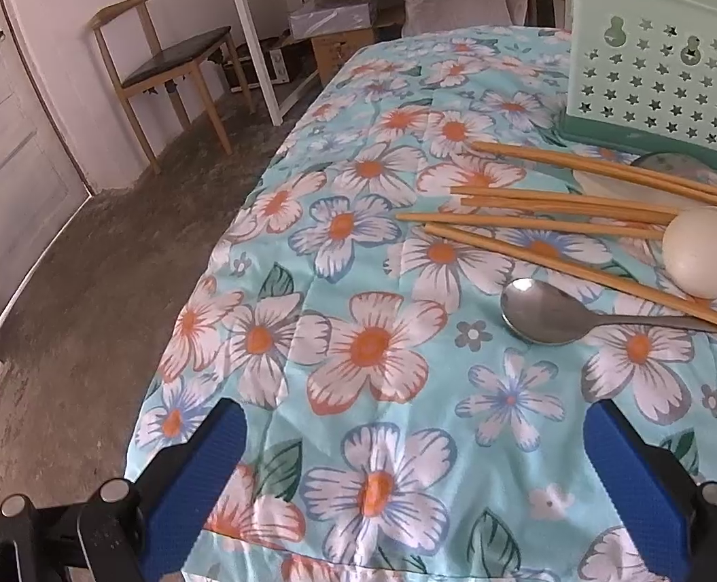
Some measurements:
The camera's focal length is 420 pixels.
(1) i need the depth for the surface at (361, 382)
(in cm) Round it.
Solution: approx. 20 cm
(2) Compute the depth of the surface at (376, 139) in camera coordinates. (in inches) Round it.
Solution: approx. 13 in
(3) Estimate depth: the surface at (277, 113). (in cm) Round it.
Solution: approx. 151 cm
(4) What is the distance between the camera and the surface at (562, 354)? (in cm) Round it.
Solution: approx. 18 cm
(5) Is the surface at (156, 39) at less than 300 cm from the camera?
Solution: yep
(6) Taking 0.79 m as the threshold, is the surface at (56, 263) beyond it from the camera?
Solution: yep
